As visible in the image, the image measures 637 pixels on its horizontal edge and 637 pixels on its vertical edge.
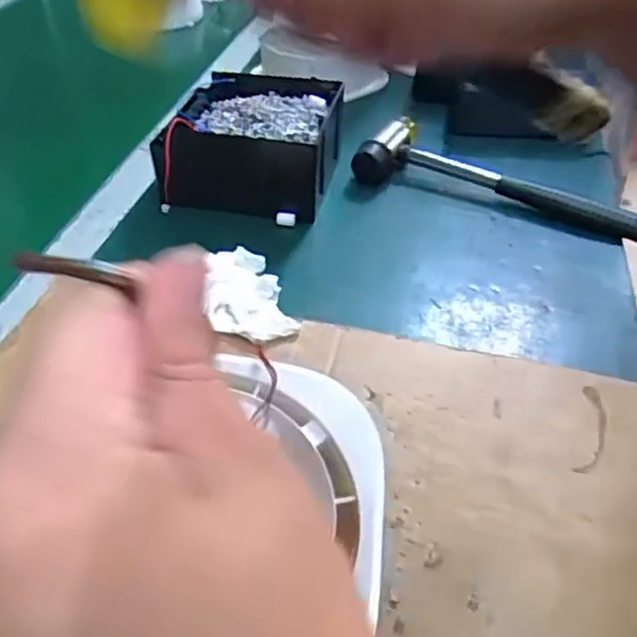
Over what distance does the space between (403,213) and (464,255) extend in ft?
0.23

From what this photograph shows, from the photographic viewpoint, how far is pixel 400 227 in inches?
20.60

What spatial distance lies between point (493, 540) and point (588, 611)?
4.8 centimetres

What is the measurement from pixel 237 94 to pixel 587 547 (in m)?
0.44

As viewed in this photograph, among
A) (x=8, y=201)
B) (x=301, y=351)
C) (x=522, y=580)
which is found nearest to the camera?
(x=522, y=580)

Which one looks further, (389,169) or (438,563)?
(389,169)

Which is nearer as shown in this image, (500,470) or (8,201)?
(500,470)

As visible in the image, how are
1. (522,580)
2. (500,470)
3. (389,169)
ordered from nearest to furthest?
(522,580), (500,470), (389,169)

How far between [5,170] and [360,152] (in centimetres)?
90.6

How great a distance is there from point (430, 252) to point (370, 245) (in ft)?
0.16

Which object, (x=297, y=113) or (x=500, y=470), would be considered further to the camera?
(x=297, y=113)

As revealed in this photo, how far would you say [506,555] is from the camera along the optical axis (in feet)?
1.03

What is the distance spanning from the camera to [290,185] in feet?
1.66

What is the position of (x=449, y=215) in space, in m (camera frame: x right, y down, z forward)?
(0.109, -0.086, 0.536)

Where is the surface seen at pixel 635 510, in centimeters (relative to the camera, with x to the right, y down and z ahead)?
(15.6, 9.5, 32.9)

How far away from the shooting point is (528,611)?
11.66 inches

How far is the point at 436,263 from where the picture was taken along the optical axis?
49.1cm

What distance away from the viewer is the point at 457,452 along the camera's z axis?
358 millimetres

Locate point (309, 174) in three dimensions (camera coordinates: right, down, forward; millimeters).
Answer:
(-7, -113, 495)

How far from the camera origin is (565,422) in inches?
14.67

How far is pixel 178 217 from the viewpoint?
0.53 m

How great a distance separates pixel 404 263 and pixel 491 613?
265 millimetres

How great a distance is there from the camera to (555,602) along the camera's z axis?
0.30 meters
